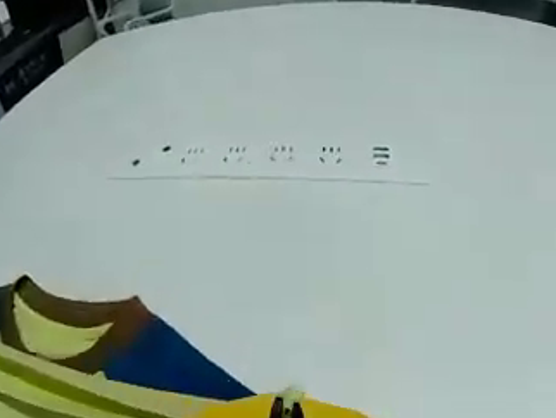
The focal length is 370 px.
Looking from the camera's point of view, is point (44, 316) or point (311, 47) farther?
point (311, 47)

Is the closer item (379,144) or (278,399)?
(278,399)

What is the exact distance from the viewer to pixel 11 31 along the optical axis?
8.178 ft

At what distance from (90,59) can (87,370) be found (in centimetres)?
74.6

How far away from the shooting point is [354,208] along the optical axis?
0.828ft

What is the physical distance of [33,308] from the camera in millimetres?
219

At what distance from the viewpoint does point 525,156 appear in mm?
271

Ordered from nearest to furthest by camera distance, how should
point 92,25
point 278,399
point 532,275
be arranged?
1. point 278,399
2. point 532,275
3. point 92,25

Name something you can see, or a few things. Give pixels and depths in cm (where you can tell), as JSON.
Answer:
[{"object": "brown collar band", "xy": [78, 304]}, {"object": "table", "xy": [517, 249], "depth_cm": 20.5}]

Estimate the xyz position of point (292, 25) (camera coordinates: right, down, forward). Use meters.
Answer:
(0.026, -0.333, 0.597)

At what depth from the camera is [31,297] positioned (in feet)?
0.740

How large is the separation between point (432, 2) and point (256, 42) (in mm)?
1475

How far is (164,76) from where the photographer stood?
49.7 centimetres

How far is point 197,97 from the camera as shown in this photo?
1.374ft

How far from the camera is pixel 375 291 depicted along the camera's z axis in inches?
7.97

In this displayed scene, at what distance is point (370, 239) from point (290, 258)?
2.09 inches

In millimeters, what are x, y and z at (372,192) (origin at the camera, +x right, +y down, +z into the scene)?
(69, -12, 262)
